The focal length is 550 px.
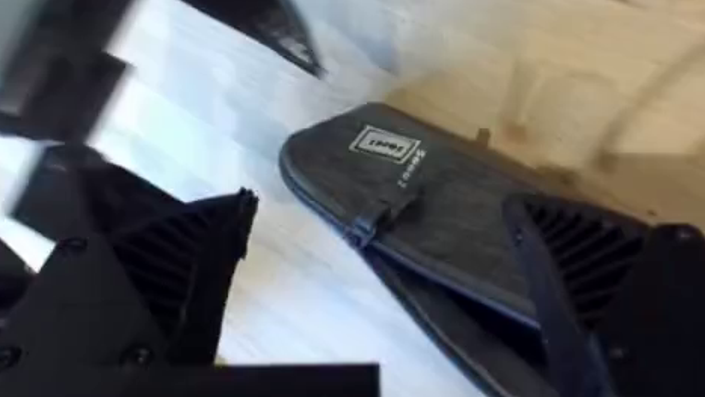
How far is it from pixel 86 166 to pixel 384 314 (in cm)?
20.6

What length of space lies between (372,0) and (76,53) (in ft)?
0.57

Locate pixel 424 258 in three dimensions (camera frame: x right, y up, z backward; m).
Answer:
(0.031, -0.026, -0.238)

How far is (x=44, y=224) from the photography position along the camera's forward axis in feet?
0.93

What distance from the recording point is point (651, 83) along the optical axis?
0.874ft

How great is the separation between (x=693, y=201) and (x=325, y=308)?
0.812 ft

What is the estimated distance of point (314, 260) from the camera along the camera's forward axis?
404 millimetres

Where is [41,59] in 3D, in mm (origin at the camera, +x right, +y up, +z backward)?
(-143, 64, -256)

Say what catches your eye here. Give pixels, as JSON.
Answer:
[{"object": "bag", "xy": [443, 207]}]

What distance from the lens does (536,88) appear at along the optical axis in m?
0.30

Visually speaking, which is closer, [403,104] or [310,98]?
[403,104]

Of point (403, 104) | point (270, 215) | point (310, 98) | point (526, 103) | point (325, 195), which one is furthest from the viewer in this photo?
point (270, 215)

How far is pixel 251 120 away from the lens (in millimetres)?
413

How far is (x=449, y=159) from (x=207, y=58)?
0.23 meters

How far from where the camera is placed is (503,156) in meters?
0.31

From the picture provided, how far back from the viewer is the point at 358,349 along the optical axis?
39.8 centimetres

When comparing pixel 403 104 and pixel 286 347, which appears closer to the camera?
pixel 403 104

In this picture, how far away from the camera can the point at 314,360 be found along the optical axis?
16.63 inches
